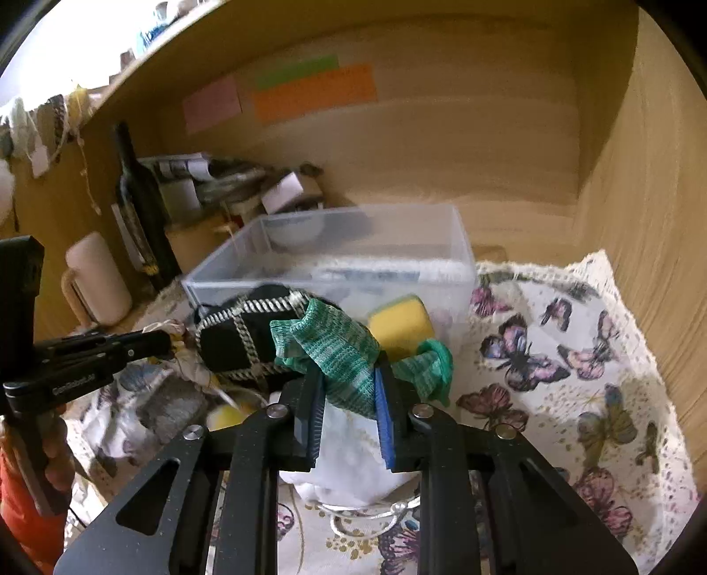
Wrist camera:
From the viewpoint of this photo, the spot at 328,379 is 10.6 centimetres away.
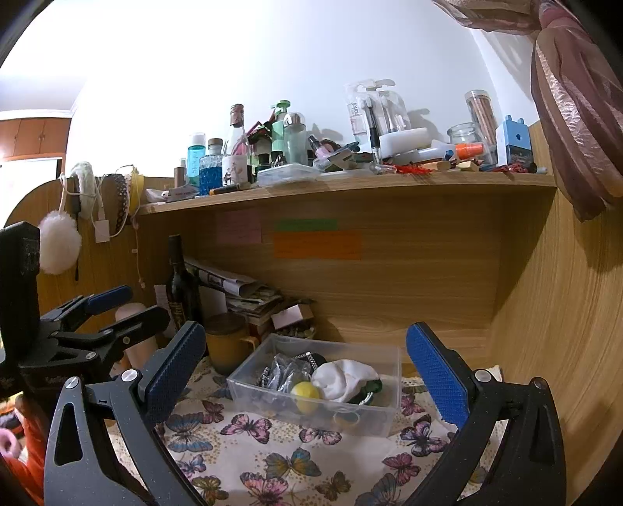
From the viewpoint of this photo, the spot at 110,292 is 18.3 centimetres away.
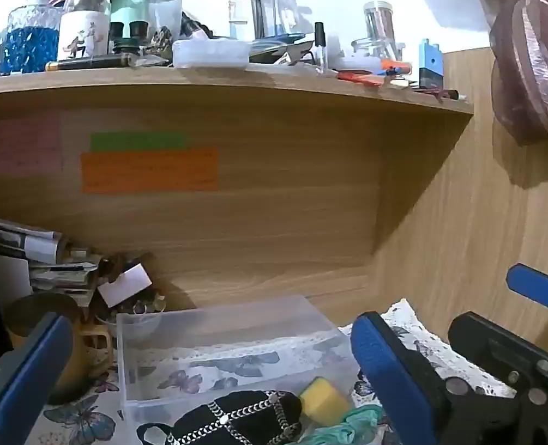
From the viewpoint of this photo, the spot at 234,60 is 24.8 centimetres away.
